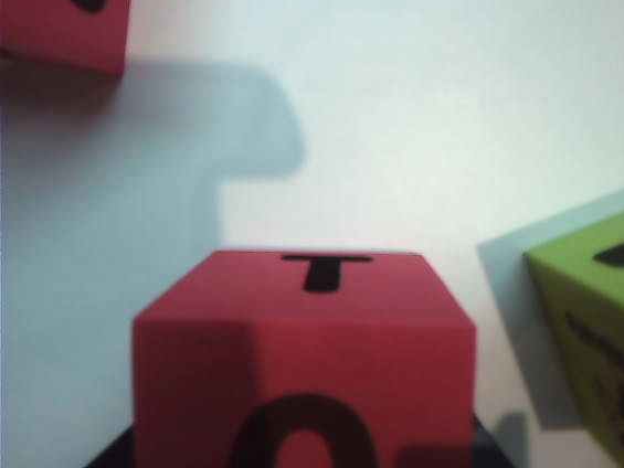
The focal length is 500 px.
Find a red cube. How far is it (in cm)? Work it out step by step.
Location: (293, 360)
Opposite edges: (134, 359), (474, 359)
Span in pixels = 474 - 134 = 340 px
True span ≈ 5.0 cm
Depth = focal length · true span / span in pixels = 500 · 5.0 / 340 = 7.4 cm
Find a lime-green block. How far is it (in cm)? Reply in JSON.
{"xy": [622, 283], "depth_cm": 9.2}
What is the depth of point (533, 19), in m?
0.122
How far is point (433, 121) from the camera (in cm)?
12.4
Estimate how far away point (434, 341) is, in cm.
7.5
